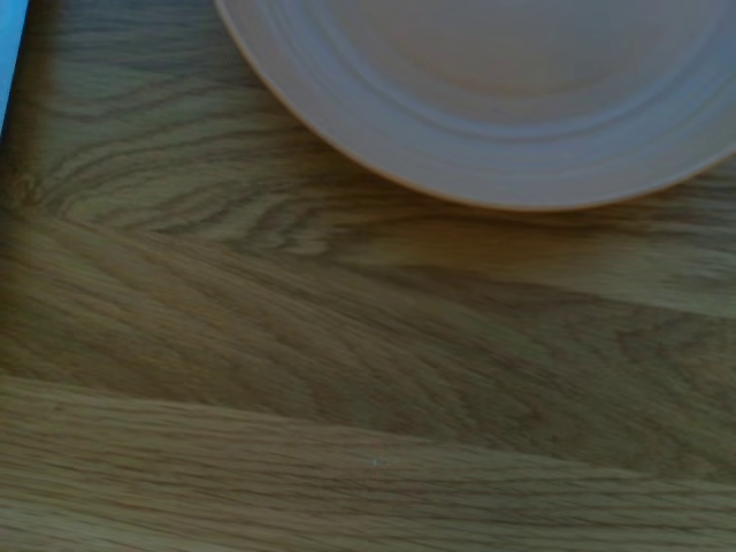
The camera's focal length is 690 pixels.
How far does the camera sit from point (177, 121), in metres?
I'd say 0.217m.
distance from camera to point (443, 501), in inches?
Roughly 8.4in.
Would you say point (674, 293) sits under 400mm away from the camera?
yep
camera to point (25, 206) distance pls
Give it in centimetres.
About 21.6cm from the camera.
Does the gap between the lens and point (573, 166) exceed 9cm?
yep
